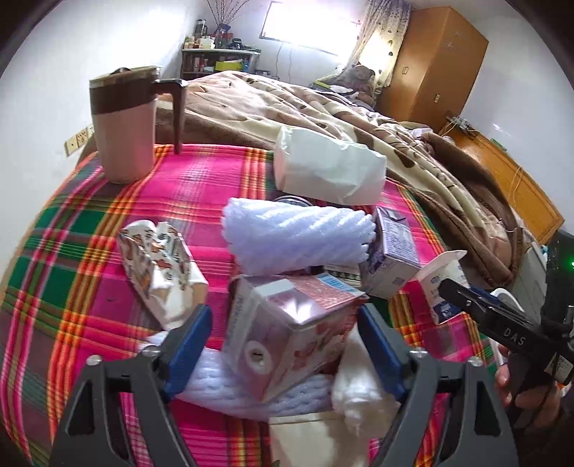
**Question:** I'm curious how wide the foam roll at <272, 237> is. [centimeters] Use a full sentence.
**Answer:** The real width of the foam roll at <272, 237> is roughly 3.3 cm.

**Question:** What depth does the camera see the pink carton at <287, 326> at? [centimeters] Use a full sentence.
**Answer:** Seen from the camera, the pink carton at <287, 326> lies at a depth of 7.6 cm.

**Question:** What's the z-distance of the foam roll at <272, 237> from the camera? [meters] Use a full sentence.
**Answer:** The camera sees the foam roll at <272, 237> at a depth of 0.098 m.

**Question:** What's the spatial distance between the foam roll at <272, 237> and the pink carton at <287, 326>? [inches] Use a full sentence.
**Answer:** The vector from the foam roll at <272, 237> to the pink carton at <287, 326> has a length of 1.6 in.

